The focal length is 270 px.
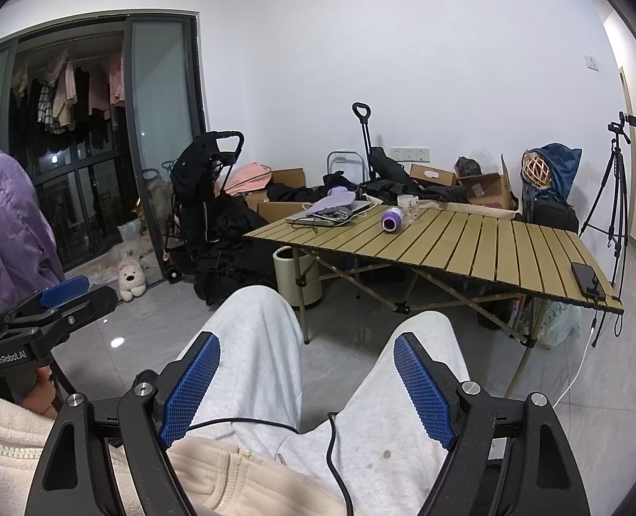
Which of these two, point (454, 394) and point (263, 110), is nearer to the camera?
point (454, 394)

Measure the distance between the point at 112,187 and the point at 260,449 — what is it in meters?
3.569

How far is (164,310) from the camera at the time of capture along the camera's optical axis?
1.416 meters

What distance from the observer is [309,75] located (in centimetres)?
161.7

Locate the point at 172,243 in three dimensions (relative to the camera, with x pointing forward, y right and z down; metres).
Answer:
(1.602, -0.978, -0.100)

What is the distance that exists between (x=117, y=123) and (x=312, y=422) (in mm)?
3160

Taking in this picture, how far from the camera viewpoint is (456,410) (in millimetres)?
68

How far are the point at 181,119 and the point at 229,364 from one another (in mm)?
2128

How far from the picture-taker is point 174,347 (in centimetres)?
109.6

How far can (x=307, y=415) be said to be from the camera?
74.4 cm

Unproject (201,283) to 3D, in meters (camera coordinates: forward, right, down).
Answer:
(1.311, -0.617, 0.136)

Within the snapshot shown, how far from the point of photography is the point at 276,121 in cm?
193.3

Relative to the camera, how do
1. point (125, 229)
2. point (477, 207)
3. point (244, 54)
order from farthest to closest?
point (125, 229) > point (244, 54) > point (477, 207)

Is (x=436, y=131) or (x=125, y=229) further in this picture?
(x=125, y=229)

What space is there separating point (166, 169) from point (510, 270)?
2.143m

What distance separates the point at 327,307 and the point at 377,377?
1017mm

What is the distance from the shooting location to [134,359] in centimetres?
101.3

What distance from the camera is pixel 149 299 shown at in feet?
5.152

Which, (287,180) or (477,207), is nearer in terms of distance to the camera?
(477,207)

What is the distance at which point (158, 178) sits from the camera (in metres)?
1.692

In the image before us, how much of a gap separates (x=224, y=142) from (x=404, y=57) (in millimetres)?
1540

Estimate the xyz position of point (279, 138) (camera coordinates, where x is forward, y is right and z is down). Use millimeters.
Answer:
(1981, -298, -963)

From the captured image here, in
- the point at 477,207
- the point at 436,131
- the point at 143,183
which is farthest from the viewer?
the point at 143,183
